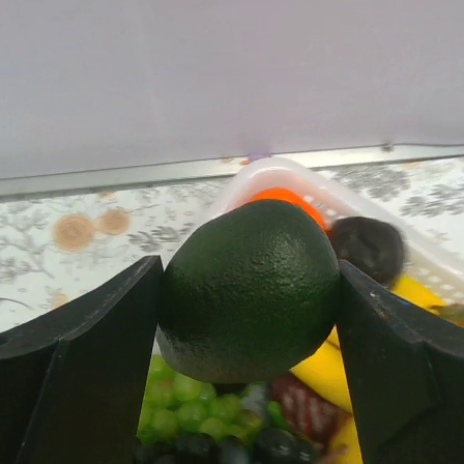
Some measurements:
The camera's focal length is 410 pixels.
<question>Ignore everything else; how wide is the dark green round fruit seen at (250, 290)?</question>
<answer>5.6 cm</answer>
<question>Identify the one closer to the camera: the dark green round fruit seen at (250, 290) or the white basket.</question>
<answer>The dark green round fruit</answer>
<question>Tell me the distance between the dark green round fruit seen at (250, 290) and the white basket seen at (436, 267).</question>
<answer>23.1 cm</answer>
